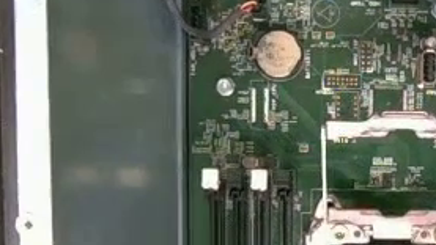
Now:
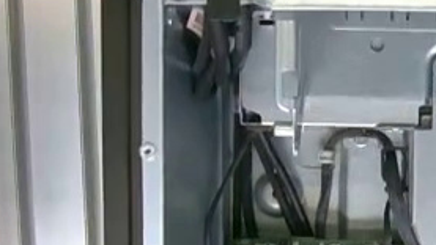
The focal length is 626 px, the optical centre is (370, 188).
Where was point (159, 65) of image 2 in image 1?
out of view
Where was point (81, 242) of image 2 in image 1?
hidden
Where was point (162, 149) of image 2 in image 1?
out of view
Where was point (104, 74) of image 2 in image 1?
out of view
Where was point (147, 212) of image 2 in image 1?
out of view
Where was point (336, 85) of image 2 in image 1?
out of view
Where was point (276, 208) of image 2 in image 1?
out of view
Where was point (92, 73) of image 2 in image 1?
out of view
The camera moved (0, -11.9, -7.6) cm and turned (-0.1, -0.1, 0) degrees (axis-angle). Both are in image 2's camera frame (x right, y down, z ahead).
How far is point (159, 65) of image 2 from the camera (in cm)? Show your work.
Match in image 1: out of view, so can't triangulate
Estimated depth ≈ 19.3 cm
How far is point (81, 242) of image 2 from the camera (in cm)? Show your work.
Match in image 1: hidden, so can't triangulate
Estimated depth ≈ 36.8 cm
